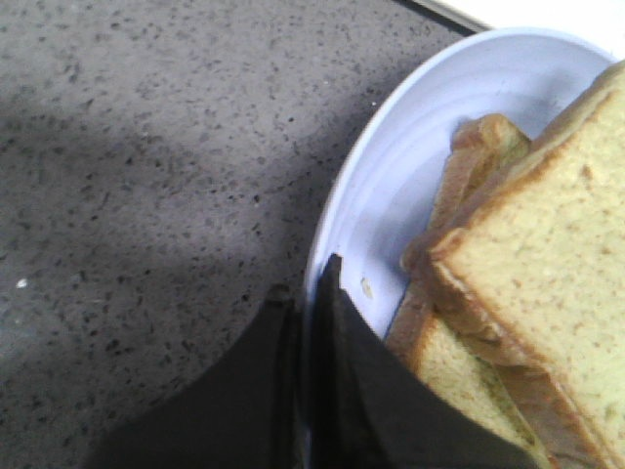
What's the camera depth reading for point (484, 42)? roughly 15.6cm
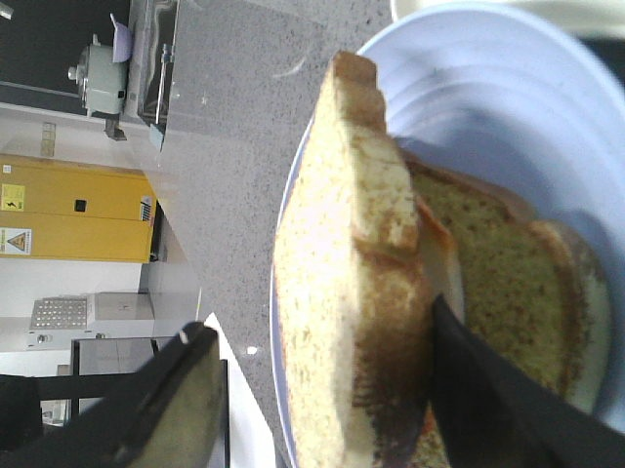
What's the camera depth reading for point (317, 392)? roughly 14.0cm
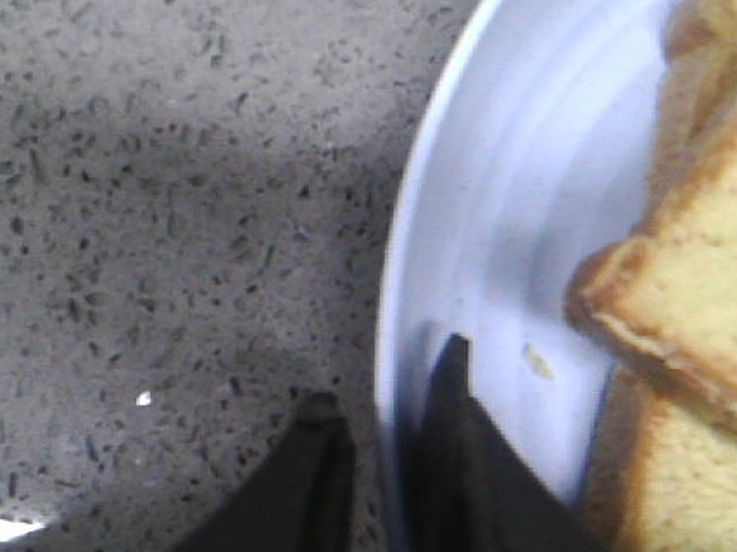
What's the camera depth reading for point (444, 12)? roughly 16.1cm
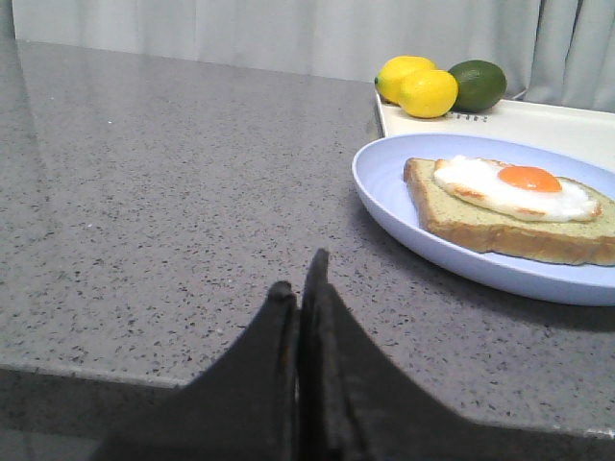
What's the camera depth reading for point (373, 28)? roughly 72.3cm
